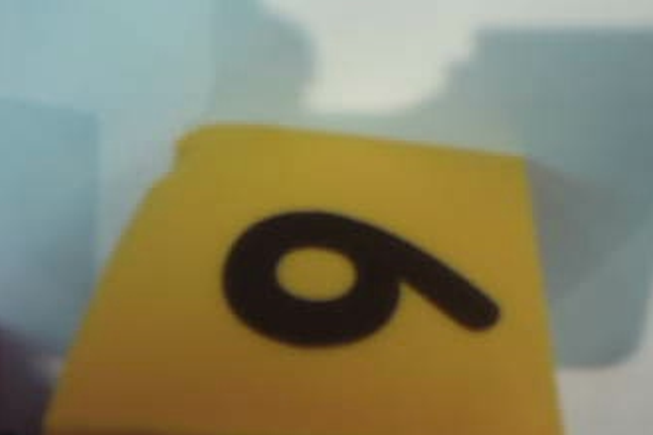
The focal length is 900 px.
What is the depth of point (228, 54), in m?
0.120
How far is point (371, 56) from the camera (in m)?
0.120
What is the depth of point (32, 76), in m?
0.122
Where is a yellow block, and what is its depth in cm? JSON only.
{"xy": [311, 329], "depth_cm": 9.2}
